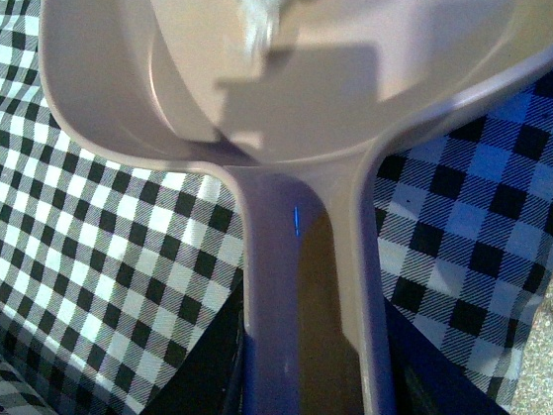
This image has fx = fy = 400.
Camera-to-point (109, 53) range? A rough figure will do. Answer in a sentence. -> Measured from the camera, point (109, 53) is 0.19m away.
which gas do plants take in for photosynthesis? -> Carbon dioxide
How far from the camera would you say the dustpan near (398, 51) is? A rough figure will do. Answer in a sentence. -> The range from the camera to the dustpan near (398, 51) is 0.15m.
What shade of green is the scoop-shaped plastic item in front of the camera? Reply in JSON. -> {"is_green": false, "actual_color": "beige / pinkish grey"}
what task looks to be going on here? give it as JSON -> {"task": "holding or moving a scoop-like item, possibly with something white in it", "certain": false}
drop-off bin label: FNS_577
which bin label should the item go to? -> FNS_577
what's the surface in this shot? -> It's a black and white checkered cloth.
Can you tell if point (371, 337) is more than 0.04m away from the camera? Reply YES or NO. -> YES.
